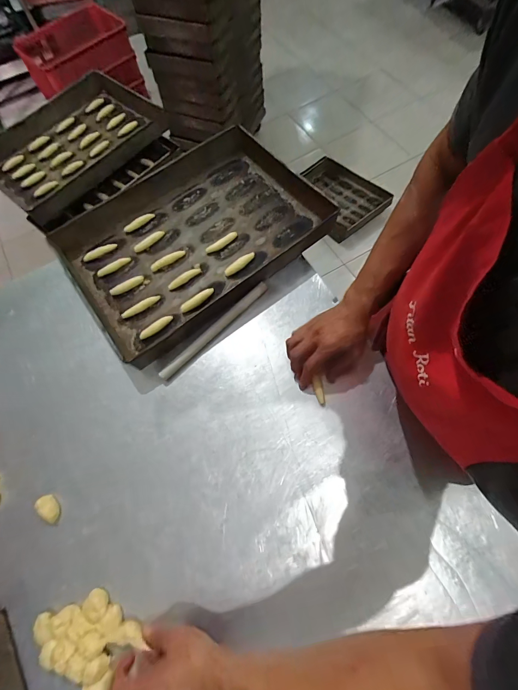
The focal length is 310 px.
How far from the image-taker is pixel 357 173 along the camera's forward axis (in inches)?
74.23

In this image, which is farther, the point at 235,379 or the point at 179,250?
the point at 179,250

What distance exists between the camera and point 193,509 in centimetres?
50.9

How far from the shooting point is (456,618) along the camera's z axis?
1.401 feet

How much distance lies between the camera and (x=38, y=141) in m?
0.958

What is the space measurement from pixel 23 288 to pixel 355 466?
762mm

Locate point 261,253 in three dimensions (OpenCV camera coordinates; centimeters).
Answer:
(0.6, -19.7, 67.5)

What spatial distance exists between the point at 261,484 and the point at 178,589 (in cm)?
18.7

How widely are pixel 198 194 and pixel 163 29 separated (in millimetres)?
1045

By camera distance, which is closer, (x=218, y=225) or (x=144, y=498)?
(x=144, y=498)

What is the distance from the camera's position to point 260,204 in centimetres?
72.9

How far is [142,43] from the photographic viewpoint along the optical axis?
137.6 cm

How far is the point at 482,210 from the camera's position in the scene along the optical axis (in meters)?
0.227

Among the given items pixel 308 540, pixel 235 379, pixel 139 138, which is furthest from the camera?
pixel 139 138

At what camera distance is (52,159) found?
0.953 m

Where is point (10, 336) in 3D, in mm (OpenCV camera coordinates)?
(-540, -18, 682)

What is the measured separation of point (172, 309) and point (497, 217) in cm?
55.1

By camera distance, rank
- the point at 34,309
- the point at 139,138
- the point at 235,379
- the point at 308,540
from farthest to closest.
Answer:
the point at 139,138, the point at 34,309, the point at 235,379, the point at 308,540

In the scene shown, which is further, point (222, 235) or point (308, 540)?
point (222, 235)

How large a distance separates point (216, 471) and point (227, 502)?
0.166ft

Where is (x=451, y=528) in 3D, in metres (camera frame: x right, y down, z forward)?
(0.290, 0.277, 0.473)

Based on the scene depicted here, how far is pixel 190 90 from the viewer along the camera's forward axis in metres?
1.560

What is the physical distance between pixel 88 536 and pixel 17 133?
44.73 inches
